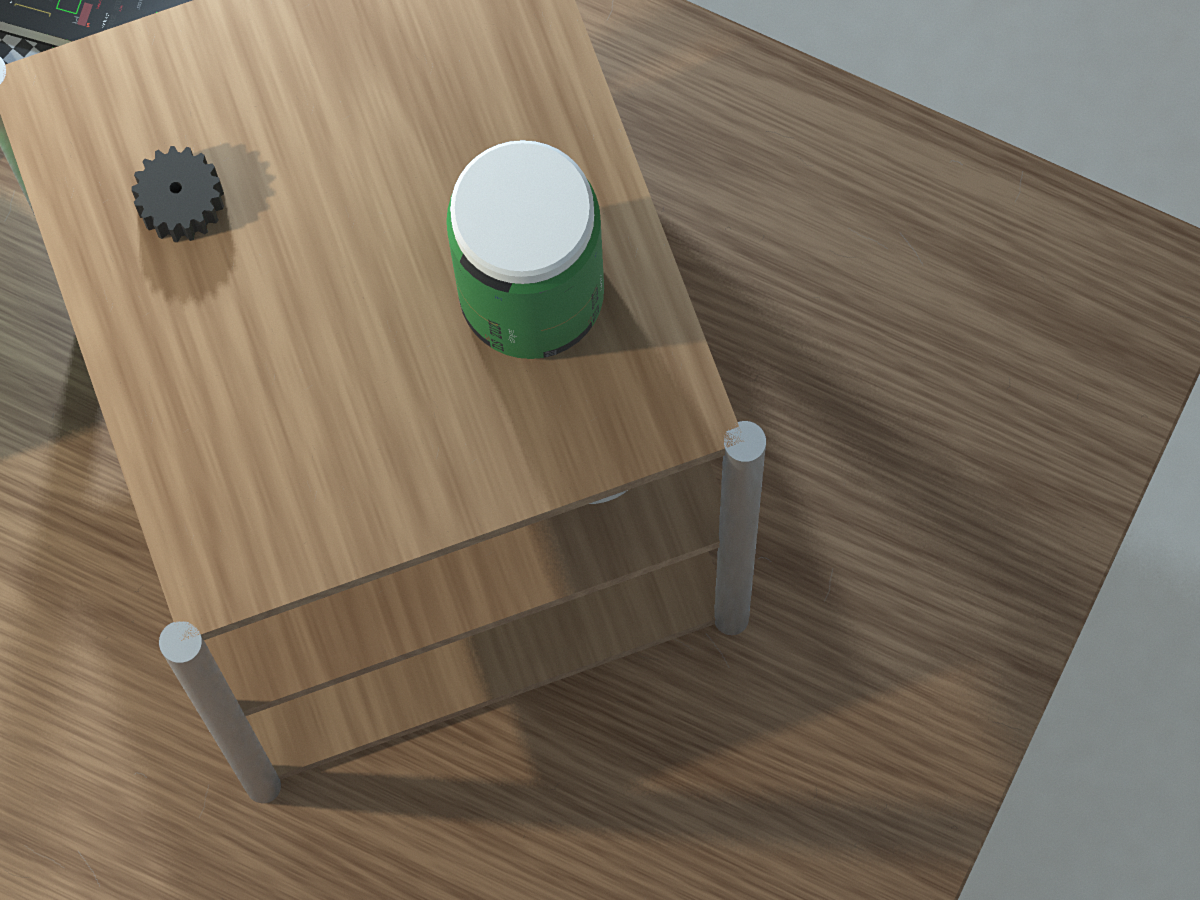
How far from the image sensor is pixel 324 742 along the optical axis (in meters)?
2.276

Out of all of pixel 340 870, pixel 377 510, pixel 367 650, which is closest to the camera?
pixel 377 510

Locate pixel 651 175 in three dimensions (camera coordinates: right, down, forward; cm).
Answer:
(3.2, -16.9, 237.8)

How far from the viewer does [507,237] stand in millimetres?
1802

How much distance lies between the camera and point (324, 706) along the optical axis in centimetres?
228.2

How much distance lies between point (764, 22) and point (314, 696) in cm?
118.0

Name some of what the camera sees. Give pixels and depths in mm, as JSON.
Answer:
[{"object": "jar", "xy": [526, 249], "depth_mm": 1801}]

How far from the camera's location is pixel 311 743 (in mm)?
2276

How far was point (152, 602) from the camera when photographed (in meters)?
2.314

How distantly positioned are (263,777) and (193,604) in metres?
0.336

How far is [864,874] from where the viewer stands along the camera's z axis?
2.265 meters

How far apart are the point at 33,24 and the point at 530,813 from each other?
0.577 m

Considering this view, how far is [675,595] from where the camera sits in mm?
2295

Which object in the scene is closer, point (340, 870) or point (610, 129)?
point (610, 129)

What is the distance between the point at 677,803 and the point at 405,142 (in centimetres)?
50.5

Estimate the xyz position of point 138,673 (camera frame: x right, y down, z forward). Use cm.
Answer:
(-27.4, 13.3, 230.3)

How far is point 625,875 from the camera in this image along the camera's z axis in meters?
2.267

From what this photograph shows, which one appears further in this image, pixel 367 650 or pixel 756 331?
pixel 756 331
